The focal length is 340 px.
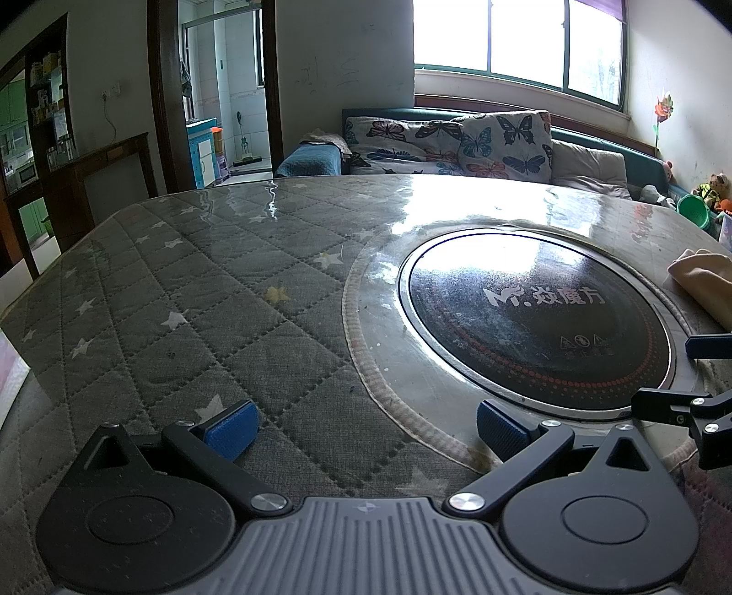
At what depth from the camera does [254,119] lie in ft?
11.383

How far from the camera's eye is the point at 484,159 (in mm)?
1569

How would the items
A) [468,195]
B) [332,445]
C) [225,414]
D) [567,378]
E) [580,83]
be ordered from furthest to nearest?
[580,83], [468,195], [567,378], [332,445], [225,414]

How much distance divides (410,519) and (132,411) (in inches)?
6.76

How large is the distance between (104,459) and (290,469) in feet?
0.269

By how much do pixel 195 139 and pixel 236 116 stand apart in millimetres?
1432

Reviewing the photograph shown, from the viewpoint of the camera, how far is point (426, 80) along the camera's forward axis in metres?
2.005

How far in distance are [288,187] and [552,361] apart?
42.4 cm

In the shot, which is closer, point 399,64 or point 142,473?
point 142,473

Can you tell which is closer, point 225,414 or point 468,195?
point 225,414

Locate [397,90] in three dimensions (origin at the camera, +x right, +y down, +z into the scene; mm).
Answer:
(166, -1334, 1626)

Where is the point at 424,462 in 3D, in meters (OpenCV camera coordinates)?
(0.025, 0.061, 0.140)

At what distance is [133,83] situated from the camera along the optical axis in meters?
1.397

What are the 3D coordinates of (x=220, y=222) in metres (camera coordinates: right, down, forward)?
(-0.177, -0.120, 0.368)

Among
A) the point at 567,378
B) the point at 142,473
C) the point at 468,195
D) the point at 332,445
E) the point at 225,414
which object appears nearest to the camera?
the point at 142,473

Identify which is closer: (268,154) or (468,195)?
(468,195)

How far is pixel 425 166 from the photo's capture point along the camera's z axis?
5.040ft

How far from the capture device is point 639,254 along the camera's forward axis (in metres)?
0.318

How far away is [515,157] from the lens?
1566mm

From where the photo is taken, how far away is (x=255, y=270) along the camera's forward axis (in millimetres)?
272

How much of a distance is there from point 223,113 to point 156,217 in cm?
393.9

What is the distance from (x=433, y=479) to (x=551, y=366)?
0.357ft

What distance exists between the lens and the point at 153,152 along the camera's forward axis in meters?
1.727
